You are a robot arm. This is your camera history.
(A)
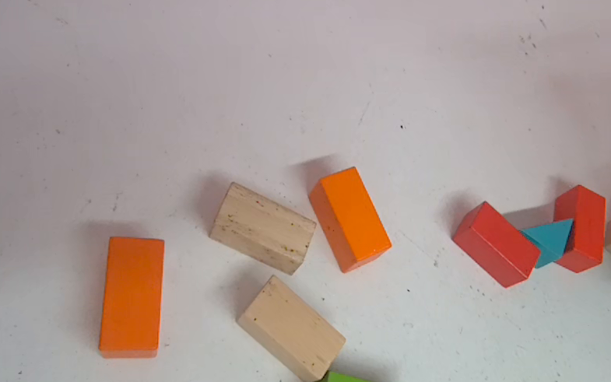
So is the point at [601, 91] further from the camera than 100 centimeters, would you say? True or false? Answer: False.
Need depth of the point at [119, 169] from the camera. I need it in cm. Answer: It's about 35.0 centimeters away.
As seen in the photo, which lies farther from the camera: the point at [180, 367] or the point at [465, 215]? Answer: The point at [465, 215] is the more distant one.
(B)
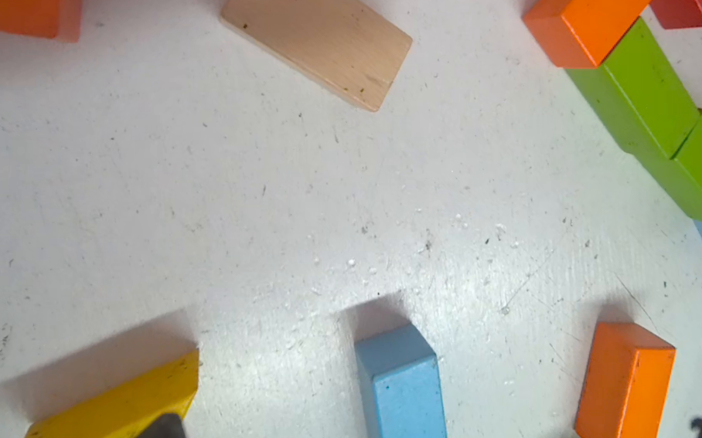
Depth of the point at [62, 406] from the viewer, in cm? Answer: It's roughly 21.3 centimeters from the lens.
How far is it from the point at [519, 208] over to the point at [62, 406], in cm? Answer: It's about 19.5 centimeters.
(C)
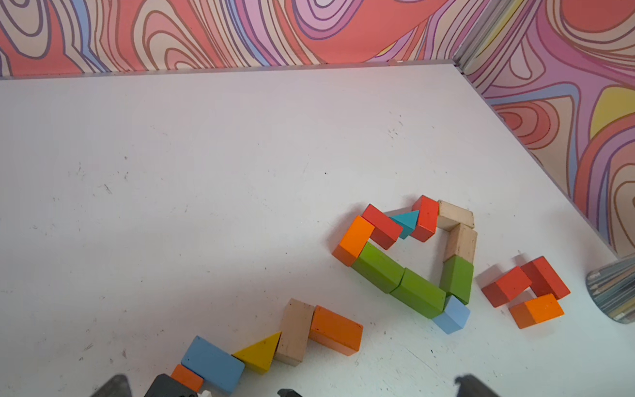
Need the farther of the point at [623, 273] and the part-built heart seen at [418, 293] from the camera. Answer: The point at [623, 273] is further.
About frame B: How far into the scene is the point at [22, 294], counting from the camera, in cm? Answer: About 20.0 centimeters.
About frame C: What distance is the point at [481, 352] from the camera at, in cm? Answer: Approximately 44.7 centimeters.
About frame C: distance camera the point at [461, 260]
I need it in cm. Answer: It's roughly 48.3 centimeters from the lens.
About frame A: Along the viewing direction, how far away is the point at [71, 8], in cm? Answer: It's roughly 38.5 centimeters from the lens.
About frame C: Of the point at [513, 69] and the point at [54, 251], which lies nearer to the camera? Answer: That's the point at [54, 251].
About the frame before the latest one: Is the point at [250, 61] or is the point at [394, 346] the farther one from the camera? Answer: The farther one is the point at [394, 346].
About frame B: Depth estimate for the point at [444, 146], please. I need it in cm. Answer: Roughly 22.3 centimeters.
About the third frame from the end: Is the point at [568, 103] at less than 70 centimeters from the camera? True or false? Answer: True.
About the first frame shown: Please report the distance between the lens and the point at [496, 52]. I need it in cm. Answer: Maybe 49.1 centimeters.
